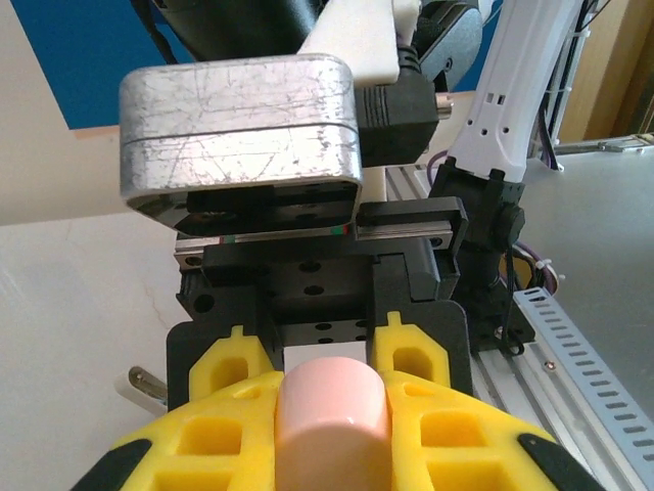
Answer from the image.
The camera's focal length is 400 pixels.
Which has the larger distance to the camera, the stapler at (146, 388) or the spot at (383, 419)?
A. the spot at (383, 419)
B. the stapler at (146, 388)
B.
Looking at this photo, what's the depth of the spot at (617, 297)?
A. 125.7 centimetres
B. 44.1 centimetres
C. 74.5 centimetres
D. 26.2 centimetres
B.
What's the length of the vector from the spot at (90, 314) to the stapler at (146, 388)?
A. 20.5 centimetres
B. 31.5 centimetres
A.
Where along the depth axis is the spot at (90, 314), counting from the camera?
A. 21.6 centimetres
B. 32.0 centimetres
C. 47.4 centimetres
C.
the depth at the spot at (614, 450)?
A. 3.1 centimetres
B. 31.0 centimetres
C. 6.7 centimetres
D. 14.4 centimetres
B.
